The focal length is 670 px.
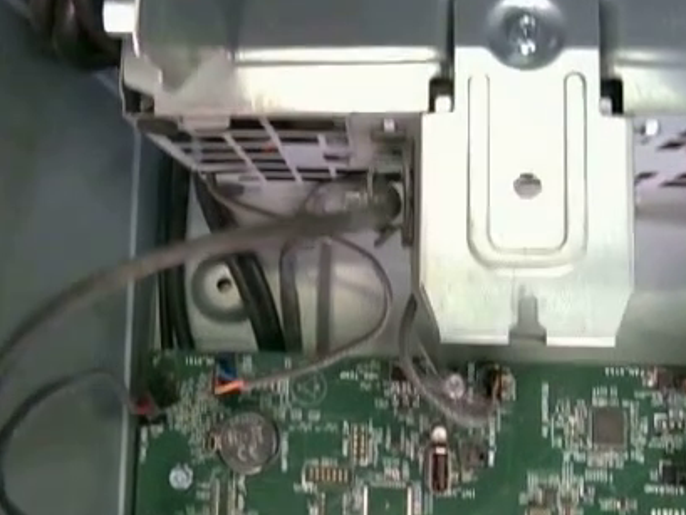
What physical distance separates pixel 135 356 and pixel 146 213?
2.02 inches

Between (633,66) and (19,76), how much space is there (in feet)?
0.476

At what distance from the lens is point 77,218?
0.626ft

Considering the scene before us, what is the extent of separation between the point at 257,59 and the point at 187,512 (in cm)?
15.7

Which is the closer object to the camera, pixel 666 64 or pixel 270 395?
pixel 666 64

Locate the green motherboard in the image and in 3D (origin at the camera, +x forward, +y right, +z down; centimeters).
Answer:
(366, 480), at (22.6, 0.8, 7.7)

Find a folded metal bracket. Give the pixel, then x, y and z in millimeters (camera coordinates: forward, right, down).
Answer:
[525,178], at (153, 42, -18)

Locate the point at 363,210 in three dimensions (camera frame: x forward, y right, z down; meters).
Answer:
(0.158, 0.005, -0.011)

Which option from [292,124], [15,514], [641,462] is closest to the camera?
[15,514]

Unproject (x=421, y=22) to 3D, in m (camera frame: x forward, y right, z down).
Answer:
(0.156, 0.018, -0.055)

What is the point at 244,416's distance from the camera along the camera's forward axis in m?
0.225

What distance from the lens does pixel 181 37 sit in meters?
0.118

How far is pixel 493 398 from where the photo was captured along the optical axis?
8.81 inches

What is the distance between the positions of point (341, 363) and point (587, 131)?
0.386 ft

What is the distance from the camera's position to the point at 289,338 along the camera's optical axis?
0.800 ft

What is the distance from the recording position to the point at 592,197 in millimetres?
150

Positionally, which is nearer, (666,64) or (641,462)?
(666,64)

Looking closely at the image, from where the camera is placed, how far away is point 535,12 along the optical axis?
0.154 m

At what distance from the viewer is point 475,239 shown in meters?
0.150
